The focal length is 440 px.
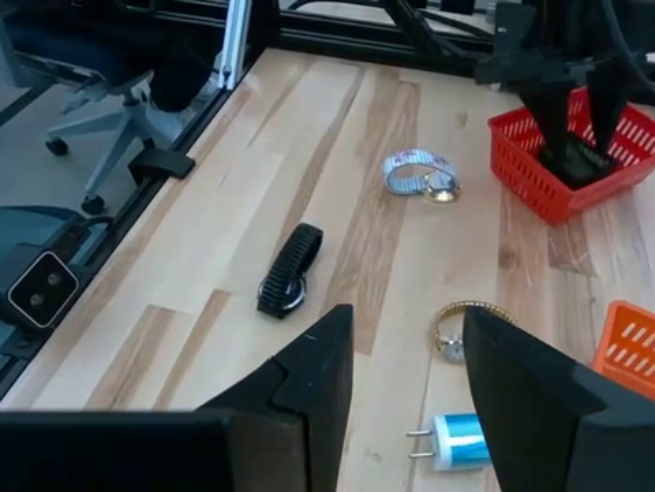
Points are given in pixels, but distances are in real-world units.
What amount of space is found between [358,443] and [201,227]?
0.230 m

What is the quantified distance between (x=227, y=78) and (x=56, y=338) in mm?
349

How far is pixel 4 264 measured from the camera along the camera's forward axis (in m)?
0.317

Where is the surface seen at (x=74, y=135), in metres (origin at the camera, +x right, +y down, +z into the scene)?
(-0.950, -0.414, 1.755)

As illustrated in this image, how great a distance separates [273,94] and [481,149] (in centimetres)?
25.2

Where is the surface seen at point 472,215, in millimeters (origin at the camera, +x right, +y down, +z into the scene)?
(137, -29, 406)

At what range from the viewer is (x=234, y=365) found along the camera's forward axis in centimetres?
32.1

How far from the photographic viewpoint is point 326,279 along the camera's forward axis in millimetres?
365

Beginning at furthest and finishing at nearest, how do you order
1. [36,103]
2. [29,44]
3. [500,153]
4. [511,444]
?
1. [36,103]
2. [29,44]
3. [500,153]
4. [511,444]

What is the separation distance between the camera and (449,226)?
398mm

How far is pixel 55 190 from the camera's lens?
1.571 m

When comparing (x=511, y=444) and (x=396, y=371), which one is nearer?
(x=511, y=444)

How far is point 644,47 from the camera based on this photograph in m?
0.305

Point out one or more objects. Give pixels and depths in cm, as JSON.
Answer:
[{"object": "plug", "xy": [453, 440], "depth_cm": 25.2}]

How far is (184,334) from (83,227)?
127mm

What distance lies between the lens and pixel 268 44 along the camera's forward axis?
608 mm

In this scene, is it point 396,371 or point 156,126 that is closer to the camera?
point 396,371

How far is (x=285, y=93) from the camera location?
21.24 inches
